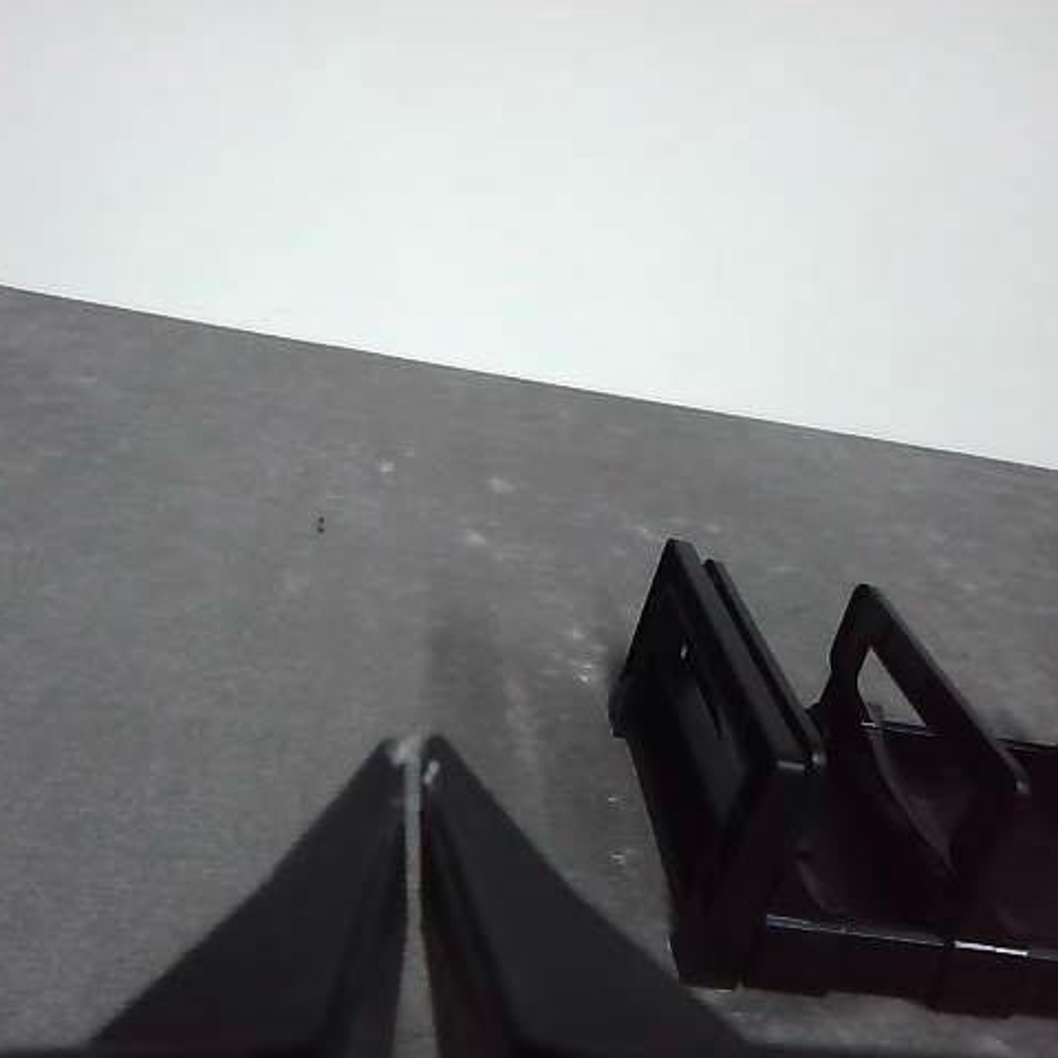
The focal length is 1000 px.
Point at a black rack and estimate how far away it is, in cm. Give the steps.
Location: (854, 849)
Opposite edges: (842, 987), (883, 595)
Size in pixels = √((883 − 842)² + (987 − 595)²) = 394 px
Physical size ≈ 12.3 cm
Distance = focal length × physical size ÷ size in pixels = 1000 × 12.3 ÷ 394 = 31.2 cm
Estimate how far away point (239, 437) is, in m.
0.55
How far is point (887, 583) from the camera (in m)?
0.53
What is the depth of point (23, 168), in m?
0.67
